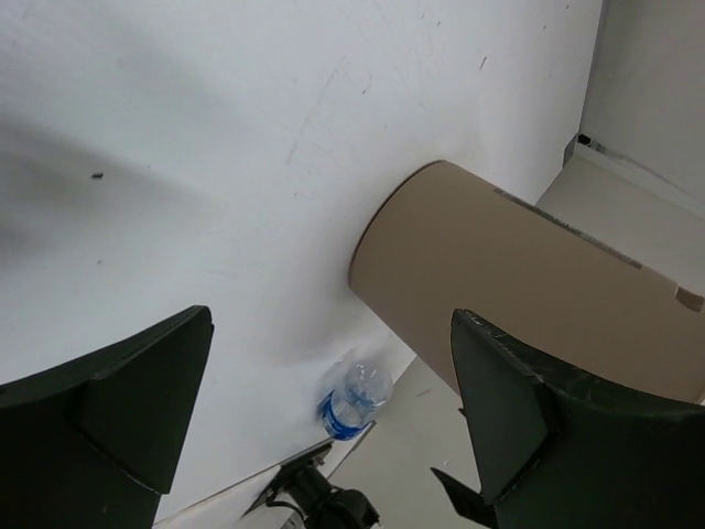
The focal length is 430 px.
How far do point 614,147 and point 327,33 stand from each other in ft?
2.64

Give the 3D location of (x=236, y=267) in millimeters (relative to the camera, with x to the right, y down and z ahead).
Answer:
(-67, -1, 270)

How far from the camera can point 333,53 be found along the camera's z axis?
21.8 cm

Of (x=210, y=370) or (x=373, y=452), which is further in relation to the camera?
(x=373, y=452)

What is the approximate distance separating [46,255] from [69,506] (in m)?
0.13

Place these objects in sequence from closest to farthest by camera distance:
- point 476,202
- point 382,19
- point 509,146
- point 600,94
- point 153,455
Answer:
point 153,455 → point 382,19 → point 476,202 → point 509,146 → point 600,94

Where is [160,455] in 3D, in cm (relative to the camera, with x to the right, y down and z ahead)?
(-4.8, 4.8, 11.1)

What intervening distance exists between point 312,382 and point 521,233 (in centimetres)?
30.6

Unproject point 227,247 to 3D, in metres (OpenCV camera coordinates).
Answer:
(-0.068, -0.012, 0.252)

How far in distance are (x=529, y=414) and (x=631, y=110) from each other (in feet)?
2.60

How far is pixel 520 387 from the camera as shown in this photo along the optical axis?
8.9cm

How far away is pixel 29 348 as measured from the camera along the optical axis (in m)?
0.19

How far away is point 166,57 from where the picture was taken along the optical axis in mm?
159

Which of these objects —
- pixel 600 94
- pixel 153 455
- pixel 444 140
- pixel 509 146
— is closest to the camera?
pixel 153 455

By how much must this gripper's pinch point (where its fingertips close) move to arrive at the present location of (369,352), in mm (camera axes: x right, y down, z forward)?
(42, 103, 471)

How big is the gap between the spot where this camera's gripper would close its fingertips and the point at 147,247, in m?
0.11

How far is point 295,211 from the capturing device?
278 mm

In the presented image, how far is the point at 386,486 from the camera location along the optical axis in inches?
38.27

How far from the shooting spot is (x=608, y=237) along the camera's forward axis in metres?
0.87

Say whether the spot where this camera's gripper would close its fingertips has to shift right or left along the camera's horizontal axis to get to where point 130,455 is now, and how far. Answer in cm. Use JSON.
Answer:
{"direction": "left", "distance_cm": 4.3}

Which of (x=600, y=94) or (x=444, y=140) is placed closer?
(x=444, y=140)

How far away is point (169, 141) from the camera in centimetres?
18.1

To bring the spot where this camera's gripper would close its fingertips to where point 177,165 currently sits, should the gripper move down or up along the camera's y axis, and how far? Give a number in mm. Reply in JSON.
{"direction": "up", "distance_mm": 63}

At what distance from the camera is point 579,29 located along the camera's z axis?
447 mm

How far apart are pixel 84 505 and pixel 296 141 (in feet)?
0.65

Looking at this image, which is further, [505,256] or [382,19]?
[505,256]

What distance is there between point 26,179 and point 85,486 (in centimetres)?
11.9
